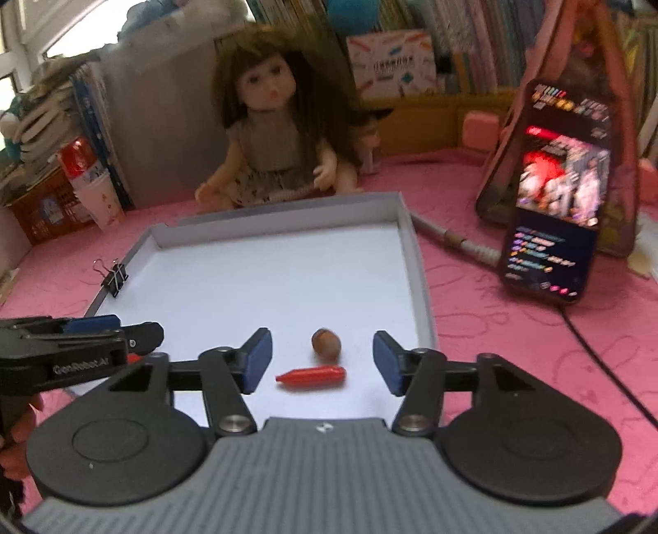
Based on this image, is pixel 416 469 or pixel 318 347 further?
pixel 318 347

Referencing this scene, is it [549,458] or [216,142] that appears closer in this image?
[549,458]

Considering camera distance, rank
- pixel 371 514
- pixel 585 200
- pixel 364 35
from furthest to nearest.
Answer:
pixel 364 35
pixel 585 200
pixel 371 514

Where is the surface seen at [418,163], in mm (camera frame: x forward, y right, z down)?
(403, 131, -140)

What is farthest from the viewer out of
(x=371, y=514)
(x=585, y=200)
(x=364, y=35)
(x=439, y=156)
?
(x=439, y=156)

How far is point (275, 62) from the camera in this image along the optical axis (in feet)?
0.922

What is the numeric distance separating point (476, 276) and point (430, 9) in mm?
361

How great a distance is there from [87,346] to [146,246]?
23.5 centimetres

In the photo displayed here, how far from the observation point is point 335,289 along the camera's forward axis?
24.9cm

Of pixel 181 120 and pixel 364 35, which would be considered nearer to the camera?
pixel 364 35

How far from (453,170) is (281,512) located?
41.4 cm

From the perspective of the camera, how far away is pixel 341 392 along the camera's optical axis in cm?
18.2

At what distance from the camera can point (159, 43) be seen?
0.332 metres

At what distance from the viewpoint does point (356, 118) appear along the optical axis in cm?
34.8

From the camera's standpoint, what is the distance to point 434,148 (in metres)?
0.401

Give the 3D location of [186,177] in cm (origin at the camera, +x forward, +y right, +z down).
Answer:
(45.3, -22.9, -13.9)

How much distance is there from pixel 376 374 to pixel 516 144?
21.7 centimetres

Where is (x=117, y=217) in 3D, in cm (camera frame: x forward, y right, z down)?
(44.7, -36.8, -7.9)

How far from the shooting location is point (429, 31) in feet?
1.035

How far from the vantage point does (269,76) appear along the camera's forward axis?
0.287m

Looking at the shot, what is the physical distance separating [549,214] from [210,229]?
0.327 meters

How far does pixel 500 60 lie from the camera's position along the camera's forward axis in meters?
0.330

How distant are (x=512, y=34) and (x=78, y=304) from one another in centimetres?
72.0
